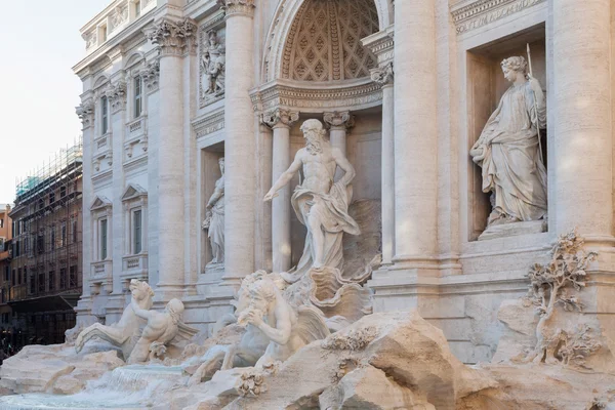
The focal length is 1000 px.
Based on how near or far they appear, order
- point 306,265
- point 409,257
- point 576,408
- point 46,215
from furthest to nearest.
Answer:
1. point 46,215
2. point 306,265
3. point 409,257
4. point 576,408

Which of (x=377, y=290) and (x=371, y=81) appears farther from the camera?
(x=371, y=81)

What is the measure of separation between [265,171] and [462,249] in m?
7.19

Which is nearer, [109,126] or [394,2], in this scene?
[394,2]

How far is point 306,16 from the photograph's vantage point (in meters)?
22.4

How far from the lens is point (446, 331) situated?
16875 mm

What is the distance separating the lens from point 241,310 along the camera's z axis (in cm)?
1608

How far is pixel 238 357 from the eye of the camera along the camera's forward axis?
15930mm

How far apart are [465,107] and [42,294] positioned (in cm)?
3405

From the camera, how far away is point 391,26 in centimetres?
1895

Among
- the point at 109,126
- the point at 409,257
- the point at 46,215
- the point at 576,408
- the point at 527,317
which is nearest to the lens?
the point at 576,408

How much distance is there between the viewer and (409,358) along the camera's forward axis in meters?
11.1

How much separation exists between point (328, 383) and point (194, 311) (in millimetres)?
13594

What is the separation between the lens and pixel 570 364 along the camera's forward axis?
1377 cm

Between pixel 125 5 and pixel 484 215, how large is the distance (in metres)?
18.3

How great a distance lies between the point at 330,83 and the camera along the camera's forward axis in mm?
22594

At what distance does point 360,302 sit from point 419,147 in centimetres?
354

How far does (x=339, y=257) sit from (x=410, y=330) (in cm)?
987

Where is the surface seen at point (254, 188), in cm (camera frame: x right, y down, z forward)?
(-123, -39, 2333)

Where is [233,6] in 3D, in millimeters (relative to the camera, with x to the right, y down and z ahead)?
(-1736, -4634, 23469)

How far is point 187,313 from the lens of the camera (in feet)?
82.7

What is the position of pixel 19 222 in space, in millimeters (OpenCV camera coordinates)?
(-17407, 1086, 60812)

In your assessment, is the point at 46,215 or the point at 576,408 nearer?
the point at 576,408
